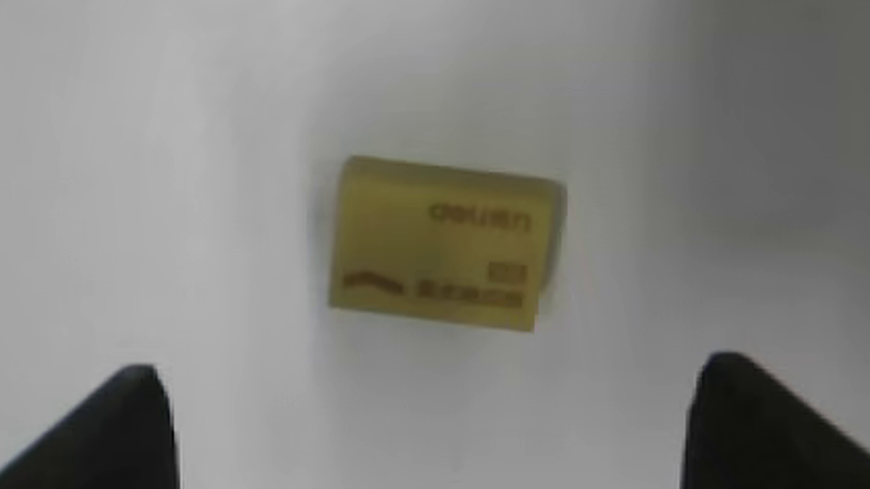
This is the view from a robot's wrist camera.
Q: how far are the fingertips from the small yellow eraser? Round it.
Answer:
Roughly 4cm.
